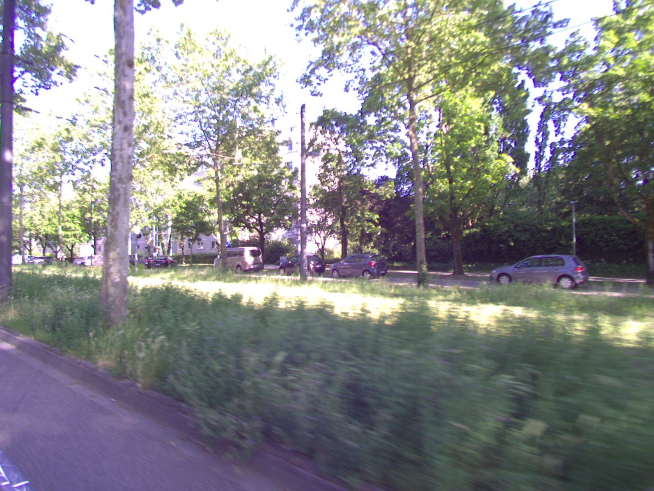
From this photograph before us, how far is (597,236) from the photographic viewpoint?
2643 centimetres

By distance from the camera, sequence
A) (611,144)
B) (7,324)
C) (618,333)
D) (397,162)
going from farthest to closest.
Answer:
1. (397,162)
2. (611,144)
3. (7,324)
4. (618,333)

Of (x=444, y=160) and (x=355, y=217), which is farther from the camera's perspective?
(x=355, y=217)

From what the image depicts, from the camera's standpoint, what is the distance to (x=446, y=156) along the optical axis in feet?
81.7

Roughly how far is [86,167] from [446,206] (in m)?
35.4

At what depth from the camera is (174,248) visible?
76659 mm

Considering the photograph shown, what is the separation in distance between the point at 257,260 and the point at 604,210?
2604cm

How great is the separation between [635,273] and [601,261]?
7.88 ft

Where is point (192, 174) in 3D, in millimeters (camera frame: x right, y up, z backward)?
(-8806, 4560, -26524)

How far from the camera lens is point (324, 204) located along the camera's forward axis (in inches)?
1238

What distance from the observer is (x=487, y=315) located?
28.7 feet

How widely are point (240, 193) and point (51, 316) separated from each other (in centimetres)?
2795

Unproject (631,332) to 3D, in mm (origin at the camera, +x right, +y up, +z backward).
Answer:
(5107, -1416, -7079)

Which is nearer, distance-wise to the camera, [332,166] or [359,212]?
[332,166]

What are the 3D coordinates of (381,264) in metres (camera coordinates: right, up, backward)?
(3.34, -1.12, -25.37)

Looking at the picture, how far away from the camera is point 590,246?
89.6 ft

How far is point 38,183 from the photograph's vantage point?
146ft

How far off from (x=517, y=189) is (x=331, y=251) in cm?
3158

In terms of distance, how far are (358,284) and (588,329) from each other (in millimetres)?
8312

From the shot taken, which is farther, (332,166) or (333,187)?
(333,187)

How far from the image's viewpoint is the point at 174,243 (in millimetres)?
76659

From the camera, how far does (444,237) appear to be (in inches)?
1554

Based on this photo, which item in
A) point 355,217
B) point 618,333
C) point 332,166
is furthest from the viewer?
point 355,217
